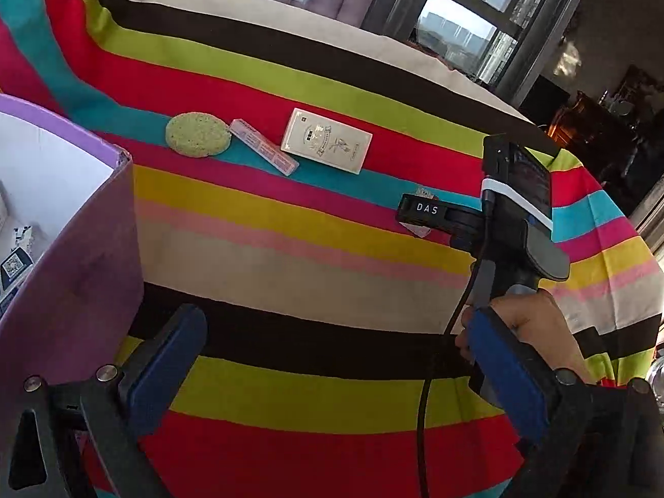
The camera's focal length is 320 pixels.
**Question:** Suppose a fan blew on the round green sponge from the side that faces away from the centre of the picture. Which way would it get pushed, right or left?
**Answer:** right

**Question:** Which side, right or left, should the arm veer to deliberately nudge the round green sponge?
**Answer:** left

